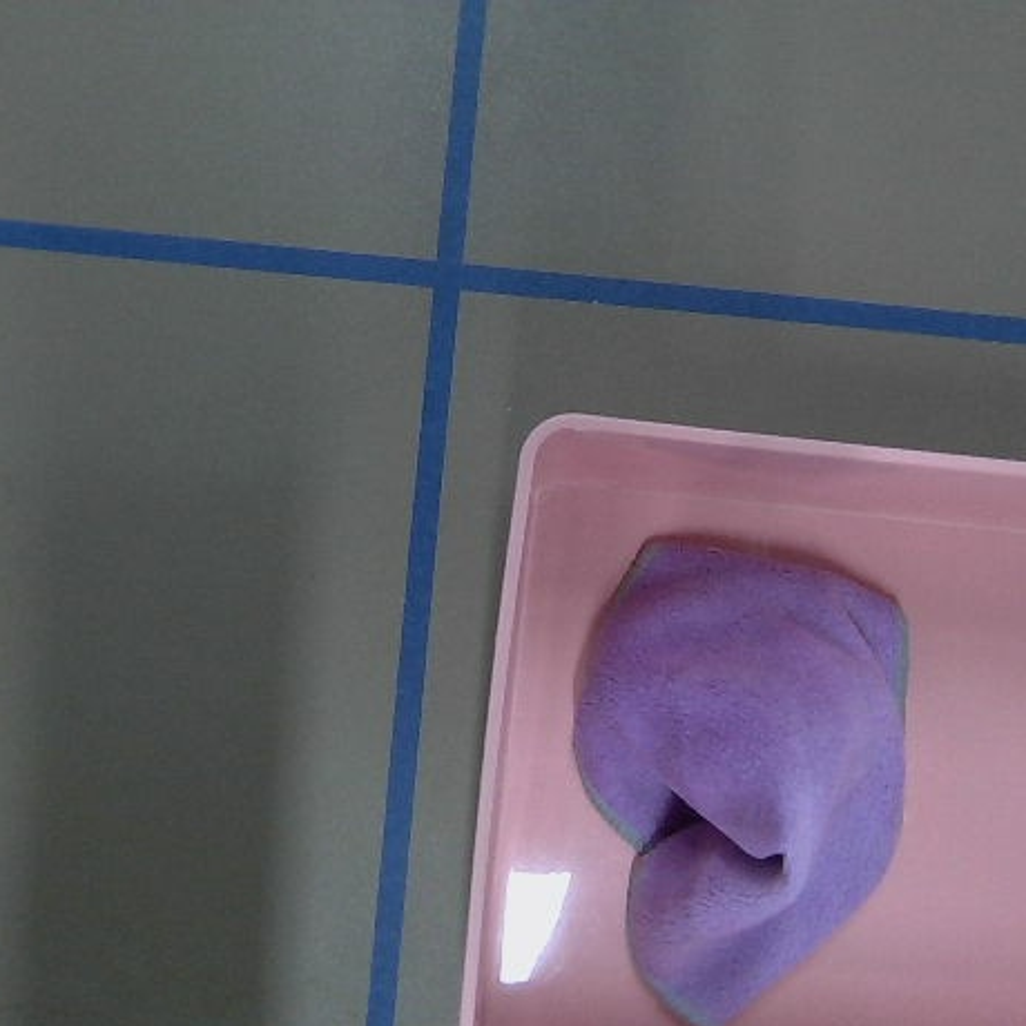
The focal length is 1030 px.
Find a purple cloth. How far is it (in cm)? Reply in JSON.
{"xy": [741, 679], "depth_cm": 32.8}
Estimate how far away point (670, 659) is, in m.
0.347
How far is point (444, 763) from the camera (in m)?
0.387
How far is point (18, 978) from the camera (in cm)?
37.9
